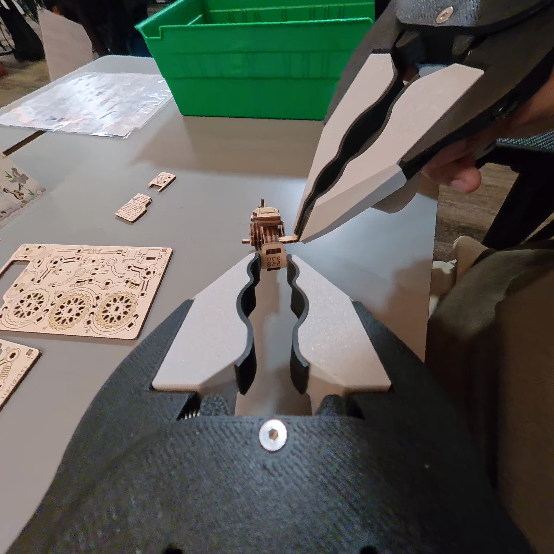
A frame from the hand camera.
| nearest to cam (the green bin seen at (254, 60)|the small part-built wooden model seen at (265, 229)) | The small part-built wooden model |
| farther item, the plastic-sleeved sheet seen at (86, 101) vs the strip seen at (288, 238) | The plastic-sleeved sheet |
| direct distance the green bin seen at (254, 60)–the plastic-sleeved sheet seen at (86, 101) | 35 cm |
| farther from camera (pixel (70, 122) vs the grey table seen at (210, 167)) | Pixel (70, 122) |
